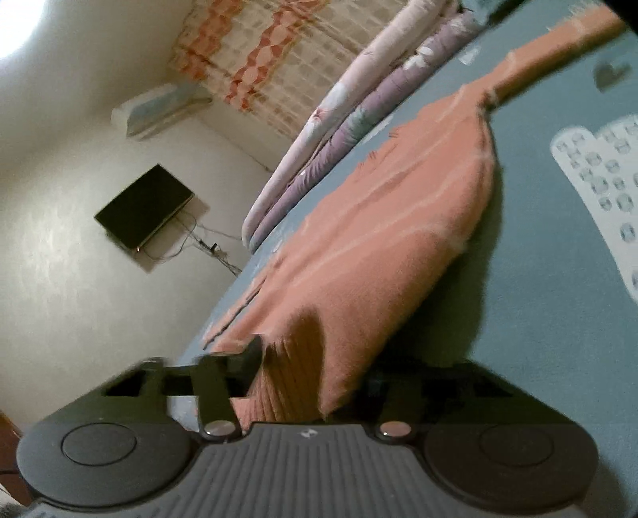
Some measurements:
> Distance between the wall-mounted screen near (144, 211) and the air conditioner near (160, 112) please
1173 millimetres.
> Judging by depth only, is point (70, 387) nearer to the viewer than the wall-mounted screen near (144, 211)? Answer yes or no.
Yes.
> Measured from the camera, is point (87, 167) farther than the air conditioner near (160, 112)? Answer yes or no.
No.
